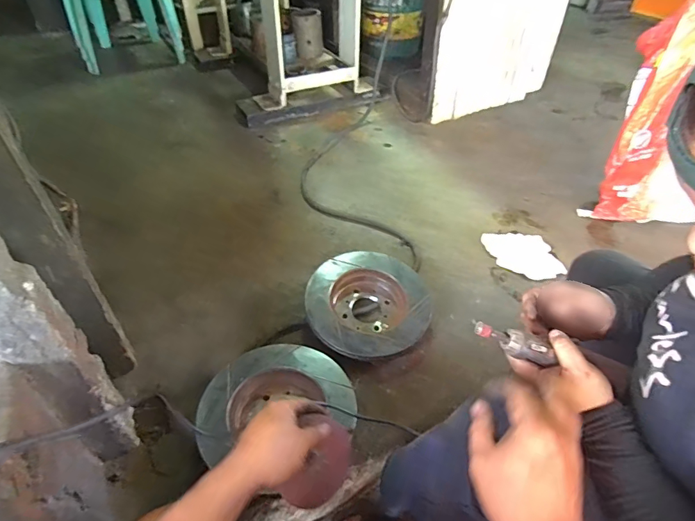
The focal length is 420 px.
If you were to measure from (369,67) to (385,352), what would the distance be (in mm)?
1361

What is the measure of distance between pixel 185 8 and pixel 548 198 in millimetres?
1801

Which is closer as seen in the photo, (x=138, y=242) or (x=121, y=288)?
(x=121, y=288)

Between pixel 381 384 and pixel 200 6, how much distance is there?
78.66 inches

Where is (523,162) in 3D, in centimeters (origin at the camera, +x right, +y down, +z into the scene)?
(57.2, -32.0, 138.5)

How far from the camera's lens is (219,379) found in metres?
0.737

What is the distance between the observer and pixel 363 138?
1473mm

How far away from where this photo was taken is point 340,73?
62.43 inches

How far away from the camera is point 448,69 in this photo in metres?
1.432

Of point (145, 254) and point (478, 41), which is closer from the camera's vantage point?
point (145, 254)

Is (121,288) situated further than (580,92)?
No

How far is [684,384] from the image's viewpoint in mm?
403

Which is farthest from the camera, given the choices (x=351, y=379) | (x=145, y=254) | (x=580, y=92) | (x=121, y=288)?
(x=580, y=92)

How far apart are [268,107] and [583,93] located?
1.274 meters

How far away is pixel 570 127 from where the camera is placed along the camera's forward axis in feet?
5.095

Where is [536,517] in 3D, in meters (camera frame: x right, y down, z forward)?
(0.146, 0.199, 0.329)

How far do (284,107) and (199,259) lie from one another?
0.734 meters

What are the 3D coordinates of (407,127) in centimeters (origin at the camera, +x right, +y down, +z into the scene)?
(21.6, -48.3, 153.8)

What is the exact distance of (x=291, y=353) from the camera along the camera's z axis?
0.782 m

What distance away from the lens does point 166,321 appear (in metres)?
0.901

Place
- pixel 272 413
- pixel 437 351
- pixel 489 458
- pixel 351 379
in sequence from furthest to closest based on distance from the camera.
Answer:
pixel 437 351 → pixel 351 379 → pixel 272 413 → pixel 489 458

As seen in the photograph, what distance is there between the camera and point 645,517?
0.392 metres

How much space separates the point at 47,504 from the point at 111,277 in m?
0.629
